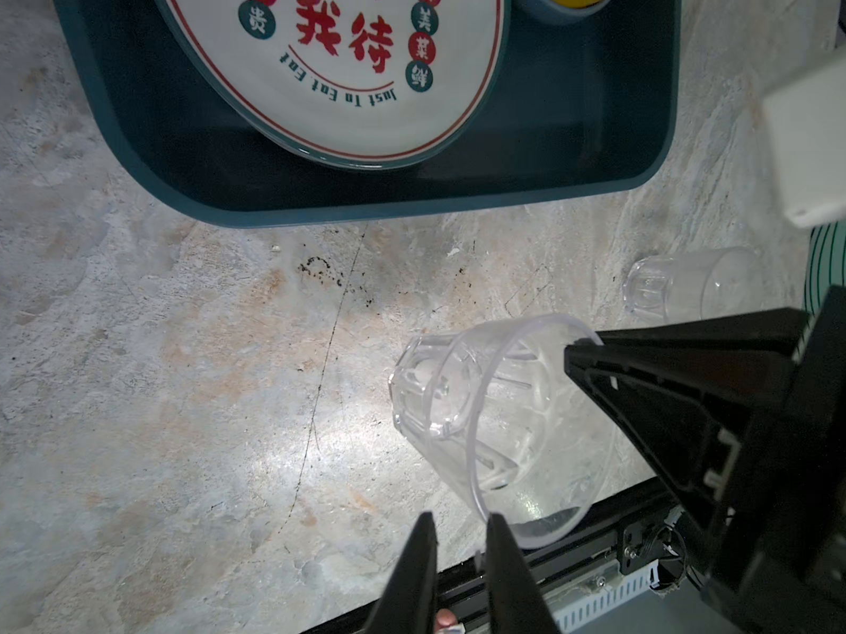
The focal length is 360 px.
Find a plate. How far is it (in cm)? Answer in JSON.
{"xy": [344, 81], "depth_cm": 22.1}
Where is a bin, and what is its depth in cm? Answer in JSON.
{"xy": [344, 211], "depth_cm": 19.4}
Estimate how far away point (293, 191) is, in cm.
24.0
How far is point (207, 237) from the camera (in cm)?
23.3
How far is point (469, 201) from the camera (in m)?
0.219
